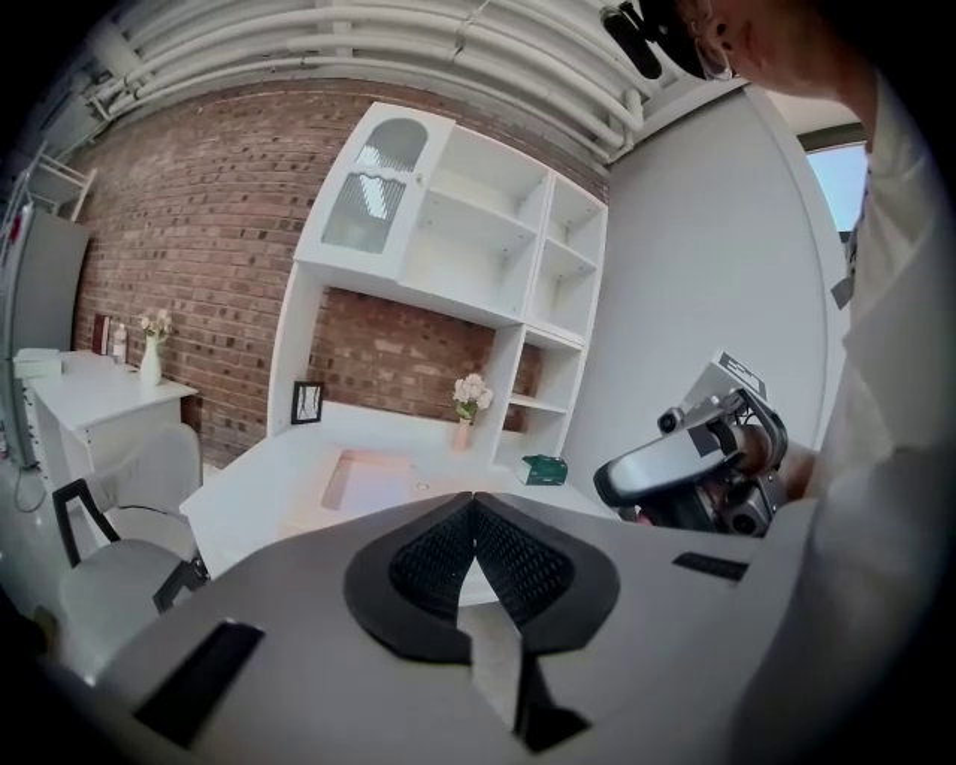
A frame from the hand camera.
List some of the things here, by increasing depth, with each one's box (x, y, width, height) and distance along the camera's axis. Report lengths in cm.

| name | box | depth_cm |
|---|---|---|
| white cabinet | [269, 105, 337, 357] | 53.5 |
| black picture frame | [291, 381, 33, 43] | 69.1 |
| green box | [515, 454, 53, 32] | 69.2 |
| flower vase | [451, 418, 21, 33] | 84.8 |

